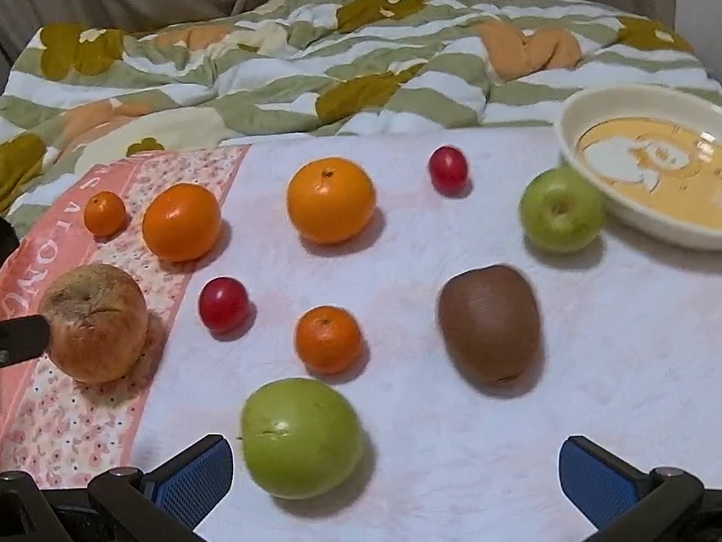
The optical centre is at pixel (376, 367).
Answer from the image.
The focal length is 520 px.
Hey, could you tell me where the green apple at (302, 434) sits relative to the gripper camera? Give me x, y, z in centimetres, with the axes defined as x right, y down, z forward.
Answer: (-3.6, 4.8, 20.5)
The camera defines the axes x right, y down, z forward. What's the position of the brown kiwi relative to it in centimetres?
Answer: (4.8, 0.1, 24.6)
